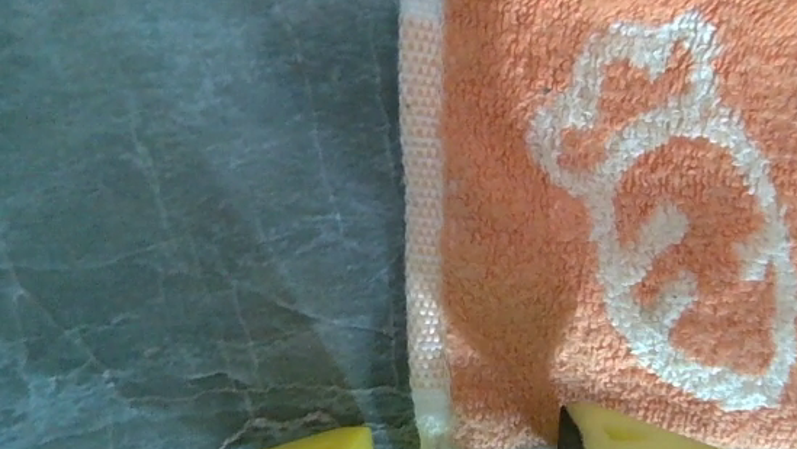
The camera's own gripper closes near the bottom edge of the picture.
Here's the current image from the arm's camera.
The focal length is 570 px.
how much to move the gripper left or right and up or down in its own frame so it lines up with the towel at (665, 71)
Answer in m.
right by 0.030 meters; up by 0.055 meters

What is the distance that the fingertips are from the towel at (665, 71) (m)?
0.066 meters

